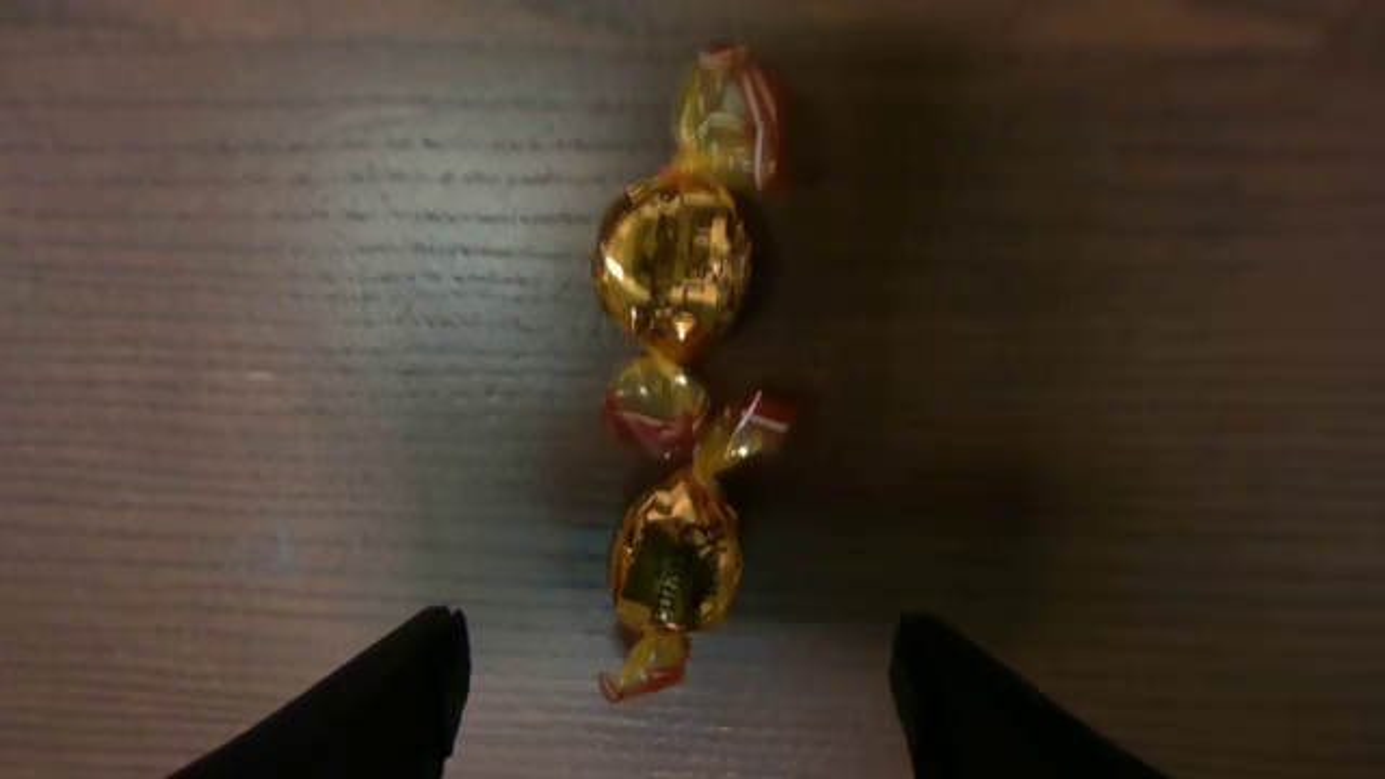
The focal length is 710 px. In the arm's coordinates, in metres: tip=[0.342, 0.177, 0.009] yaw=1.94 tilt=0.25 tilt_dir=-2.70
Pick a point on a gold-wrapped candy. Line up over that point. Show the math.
Gold-wrapped candy: pixel (676, 548)
Spot straight below the gripper: (693, 573)
Offset right in the picture ≈ -0.003 m
Offset up in the picture ≈ 0.004 m
Picture right, in the arm's axes = (cos(yaw), sin(yaw)) = (cos(1.94), sin(1.94)) = (-0.361, 0.933)
Picture up, in the arm's axes = (-sin(yaw), cos(yaw)) = (-0.933, -0.361)
Move = offset right · picture right + offset up · picture up = -0.003 · (-0.361, 0.933) + 0.004 · (-0.933, -0.361) = (-0.003, -0.004) m
Goal = tip + move = (0.342, 0.177) + (-0.003, -0.004) = (0.339, 0.173) m
Distance to move = √((-0.003)² + (-0.004)²) = 0.005 m
Lined up to begin with (within 0.02 m)? 0.005 < 0.02, so yes
